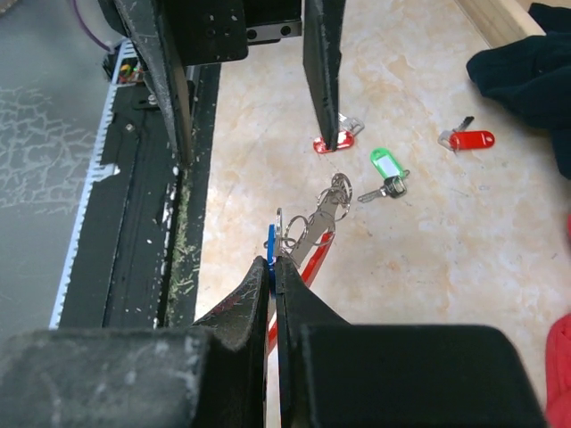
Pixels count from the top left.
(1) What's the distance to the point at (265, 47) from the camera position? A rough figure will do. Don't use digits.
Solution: fifty centimetres
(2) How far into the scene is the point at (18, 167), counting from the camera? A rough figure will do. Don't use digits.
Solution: forty-eight centimetres
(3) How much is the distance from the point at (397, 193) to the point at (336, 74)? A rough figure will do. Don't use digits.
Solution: twenty-five centimetres
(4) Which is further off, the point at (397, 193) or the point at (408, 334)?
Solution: the point at (397, 193)
